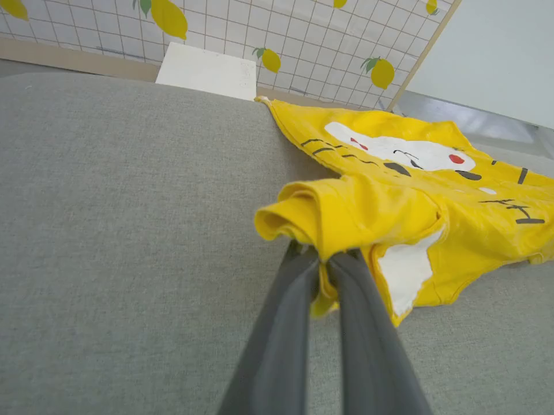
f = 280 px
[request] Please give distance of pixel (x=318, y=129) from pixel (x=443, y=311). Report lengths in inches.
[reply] around 8.8 in
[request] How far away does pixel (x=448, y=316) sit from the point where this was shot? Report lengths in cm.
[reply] around 22.2 cm
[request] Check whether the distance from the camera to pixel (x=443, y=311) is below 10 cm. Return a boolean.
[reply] false
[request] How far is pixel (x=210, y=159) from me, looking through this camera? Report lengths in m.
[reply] around 0.267 m
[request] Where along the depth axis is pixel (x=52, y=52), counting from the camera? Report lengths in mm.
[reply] around 745 mm
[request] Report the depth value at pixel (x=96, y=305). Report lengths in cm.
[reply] around 18.7 cm
